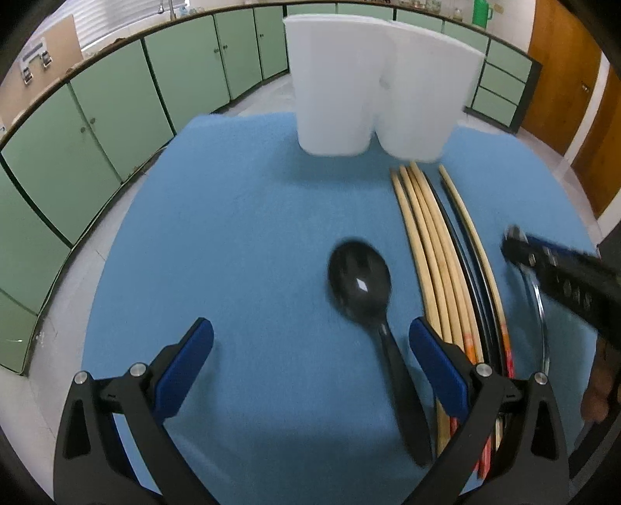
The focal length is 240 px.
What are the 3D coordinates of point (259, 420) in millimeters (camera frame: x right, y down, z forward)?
(-28, 87, 102)

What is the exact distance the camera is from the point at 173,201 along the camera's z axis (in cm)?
18.6

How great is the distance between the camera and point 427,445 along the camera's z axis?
82 mm

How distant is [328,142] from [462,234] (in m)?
0.130

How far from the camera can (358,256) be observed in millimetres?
134

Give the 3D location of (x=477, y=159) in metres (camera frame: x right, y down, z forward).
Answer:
(0.194, -0.111, 0.214)

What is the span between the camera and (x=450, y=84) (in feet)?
0.366

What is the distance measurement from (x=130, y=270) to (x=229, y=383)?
12.1 centimetres

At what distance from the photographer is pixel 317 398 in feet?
0.354

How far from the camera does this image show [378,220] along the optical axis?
16.6 cm

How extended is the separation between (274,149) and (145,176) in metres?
1.221

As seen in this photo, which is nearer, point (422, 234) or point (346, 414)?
point (346, 414)

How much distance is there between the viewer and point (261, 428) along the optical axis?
0.099m

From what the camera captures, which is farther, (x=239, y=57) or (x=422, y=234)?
(x=239, y=57)

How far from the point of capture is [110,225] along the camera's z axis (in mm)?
848

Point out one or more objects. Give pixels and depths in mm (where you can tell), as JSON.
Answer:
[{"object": "black plastic spoon", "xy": [361, 284], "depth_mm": 125}, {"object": "blue mat", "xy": [233, 241], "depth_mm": 160}, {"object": "wooden door", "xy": [575, 78]}]

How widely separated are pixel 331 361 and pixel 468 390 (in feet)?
0.245

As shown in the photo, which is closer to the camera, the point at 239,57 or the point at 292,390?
the point at 292,390
